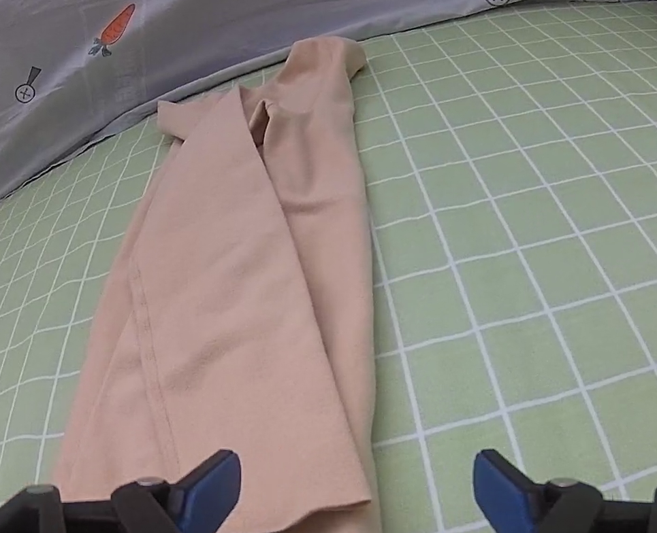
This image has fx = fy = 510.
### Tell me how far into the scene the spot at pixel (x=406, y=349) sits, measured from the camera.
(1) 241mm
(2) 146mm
(1)

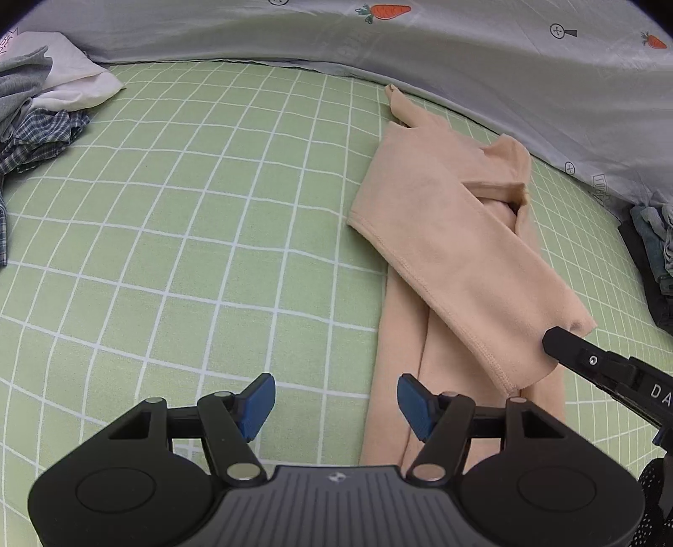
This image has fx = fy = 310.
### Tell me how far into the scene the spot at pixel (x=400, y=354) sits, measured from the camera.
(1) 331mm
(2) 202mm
(2)

